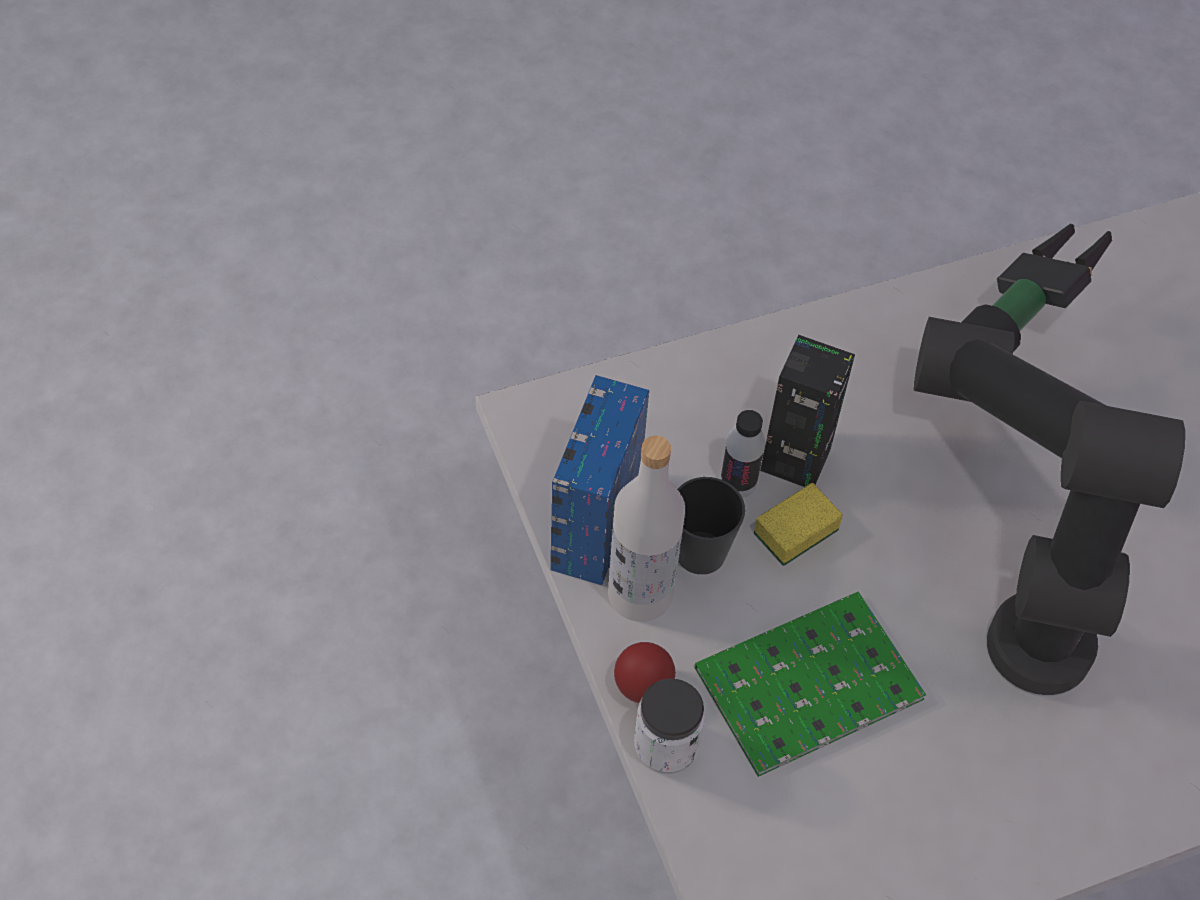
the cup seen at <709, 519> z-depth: 2.04 m
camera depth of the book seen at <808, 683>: 1.95 m
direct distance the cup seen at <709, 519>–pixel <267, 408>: 1.09 m
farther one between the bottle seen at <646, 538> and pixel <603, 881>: pixel <603, 881>
